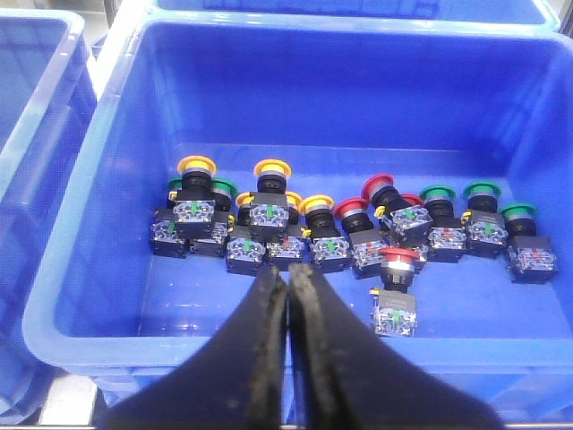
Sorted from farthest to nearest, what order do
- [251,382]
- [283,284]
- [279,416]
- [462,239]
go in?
[462,239]
[283,284]
[279,416]
[251,382]

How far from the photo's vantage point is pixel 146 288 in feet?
1.342

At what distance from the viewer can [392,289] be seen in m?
0.389

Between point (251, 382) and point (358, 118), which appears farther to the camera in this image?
point (358, 118)

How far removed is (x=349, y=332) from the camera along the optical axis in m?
0.084

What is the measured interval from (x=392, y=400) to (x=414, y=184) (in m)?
0.479

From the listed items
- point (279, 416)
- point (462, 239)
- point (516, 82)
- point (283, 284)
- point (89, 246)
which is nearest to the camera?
point (279, 416)

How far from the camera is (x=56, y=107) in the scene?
1.157 feet

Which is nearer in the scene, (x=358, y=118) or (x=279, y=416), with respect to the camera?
(x=279, y=416)

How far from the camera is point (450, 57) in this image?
1.471 feet

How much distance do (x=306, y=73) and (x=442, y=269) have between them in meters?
0.245

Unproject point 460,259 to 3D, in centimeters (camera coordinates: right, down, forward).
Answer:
(17.9, 6.6, 45.6)

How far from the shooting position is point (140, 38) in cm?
39.7

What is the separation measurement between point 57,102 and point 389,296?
31.8 cm

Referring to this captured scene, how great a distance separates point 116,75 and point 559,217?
0.428 meters

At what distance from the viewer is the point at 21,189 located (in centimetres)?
30.3

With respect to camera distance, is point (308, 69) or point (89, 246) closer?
point (89, 246)

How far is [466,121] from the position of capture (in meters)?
0.517

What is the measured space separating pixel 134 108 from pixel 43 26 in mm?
133

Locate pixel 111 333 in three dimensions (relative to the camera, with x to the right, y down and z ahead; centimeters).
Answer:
(-12.8, 10.1, 32.1)

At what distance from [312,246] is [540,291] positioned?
0.747 feet

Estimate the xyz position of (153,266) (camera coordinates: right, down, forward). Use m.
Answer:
(-0.129, 0.069, 0.425)

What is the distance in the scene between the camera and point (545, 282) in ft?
1.447
